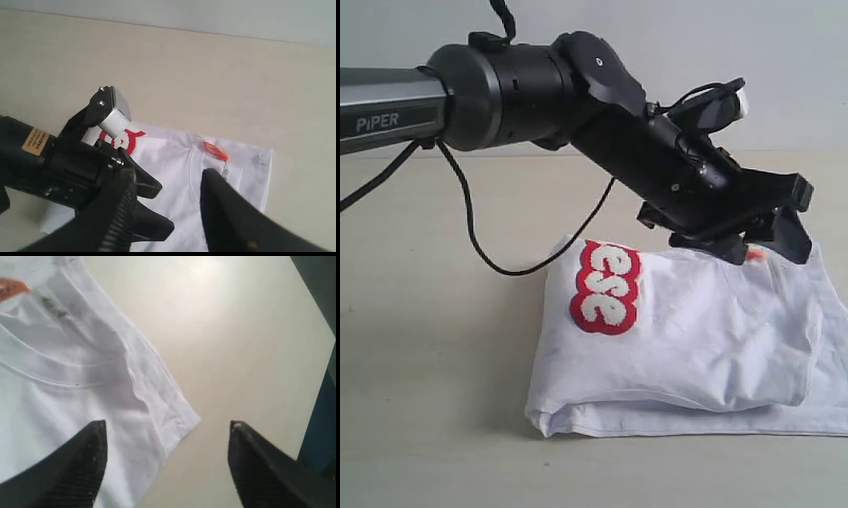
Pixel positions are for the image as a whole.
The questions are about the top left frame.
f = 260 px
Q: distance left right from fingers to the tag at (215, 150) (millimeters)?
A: 88 millimeters to the right, more or less.
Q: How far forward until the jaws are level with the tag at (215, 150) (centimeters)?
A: 31.5 centimeters more.
